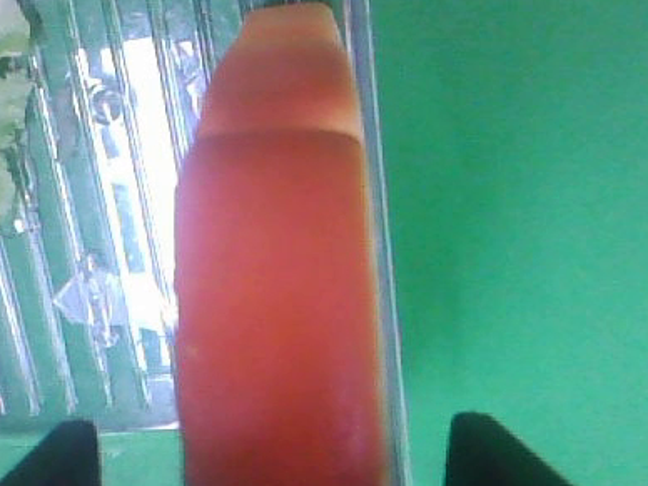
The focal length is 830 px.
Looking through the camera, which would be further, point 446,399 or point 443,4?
point 446,399

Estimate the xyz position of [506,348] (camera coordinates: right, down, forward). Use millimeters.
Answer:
(48, 28, 223)

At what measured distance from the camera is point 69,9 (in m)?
0.199

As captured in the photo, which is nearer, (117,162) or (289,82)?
(289,82)

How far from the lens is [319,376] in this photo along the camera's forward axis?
0.247ft

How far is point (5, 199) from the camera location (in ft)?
0.703

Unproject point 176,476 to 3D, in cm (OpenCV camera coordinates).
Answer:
(-4.3, 6.9, 24.2)

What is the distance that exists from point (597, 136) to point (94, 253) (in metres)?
0.129

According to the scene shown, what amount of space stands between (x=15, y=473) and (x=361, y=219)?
0.169ft

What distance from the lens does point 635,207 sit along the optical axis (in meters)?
0.209

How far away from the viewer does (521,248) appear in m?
0.214

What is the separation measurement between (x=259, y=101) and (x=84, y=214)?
12.9 centimetres

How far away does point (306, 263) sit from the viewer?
0.078m

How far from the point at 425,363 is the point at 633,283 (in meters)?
0.056

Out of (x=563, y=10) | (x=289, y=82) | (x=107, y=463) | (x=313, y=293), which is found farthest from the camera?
(x=107, y=463)

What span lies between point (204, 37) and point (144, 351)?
8.6 centimetres

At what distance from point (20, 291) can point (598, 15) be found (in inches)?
6.31

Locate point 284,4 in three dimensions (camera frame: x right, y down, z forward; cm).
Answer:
(-0.9, -5.4, 18.9)

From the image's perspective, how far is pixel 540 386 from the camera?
8.91 inches

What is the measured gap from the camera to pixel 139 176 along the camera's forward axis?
211mm

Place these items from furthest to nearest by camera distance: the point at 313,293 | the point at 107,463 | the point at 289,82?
1. the point at 107,463
2. the point at 289,82
3. the point at 313,293

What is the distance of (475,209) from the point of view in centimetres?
21.2

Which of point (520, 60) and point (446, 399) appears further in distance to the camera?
point (446, 399)
